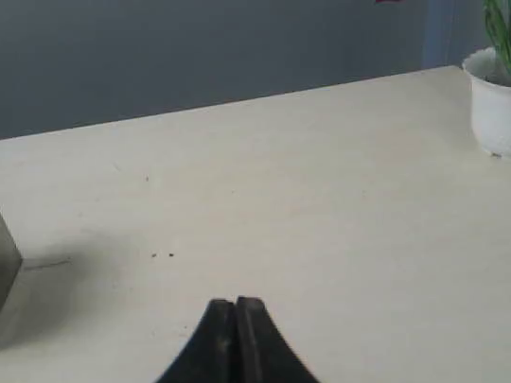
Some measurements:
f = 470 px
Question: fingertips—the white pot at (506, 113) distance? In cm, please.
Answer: 41.1 cm

